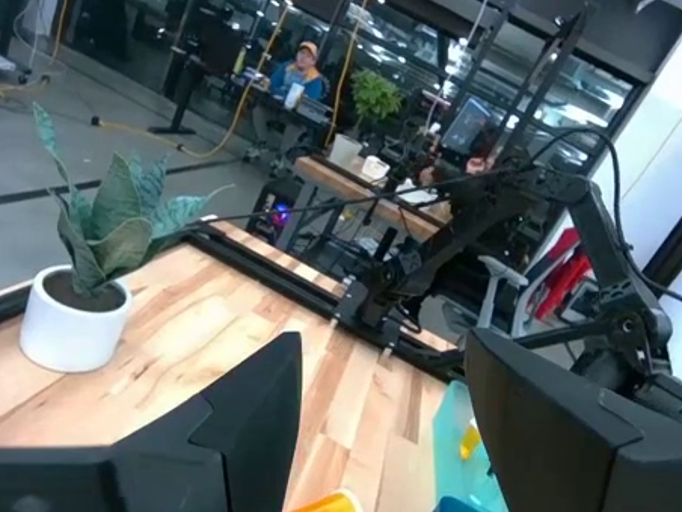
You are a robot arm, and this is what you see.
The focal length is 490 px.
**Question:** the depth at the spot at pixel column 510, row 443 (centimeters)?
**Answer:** 8.3 cm

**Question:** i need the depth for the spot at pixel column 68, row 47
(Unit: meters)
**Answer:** 4.636 m

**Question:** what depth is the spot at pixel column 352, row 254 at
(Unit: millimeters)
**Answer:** 3000 mm

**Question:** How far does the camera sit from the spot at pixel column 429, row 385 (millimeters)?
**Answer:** 843 mm

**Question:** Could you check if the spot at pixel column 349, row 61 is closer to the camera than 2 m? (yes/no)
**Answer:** no

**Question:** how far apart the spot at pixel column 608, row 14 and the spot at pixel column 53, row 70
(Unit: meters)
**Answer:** 4.986 m

